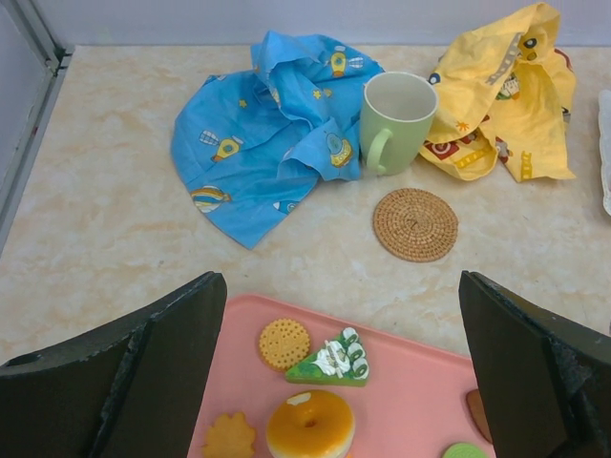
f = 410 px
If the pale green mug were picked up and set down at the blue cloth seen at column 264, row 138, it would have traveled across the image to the left.
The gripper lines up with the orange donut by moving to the left.
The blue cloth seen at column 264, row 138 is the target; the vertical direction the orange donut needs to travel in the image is up.
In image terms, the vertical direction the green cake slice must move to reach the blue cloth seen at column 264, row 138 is up.
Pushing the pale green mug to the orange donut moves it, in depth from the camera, closer
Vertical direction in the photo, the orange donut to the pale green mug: up.
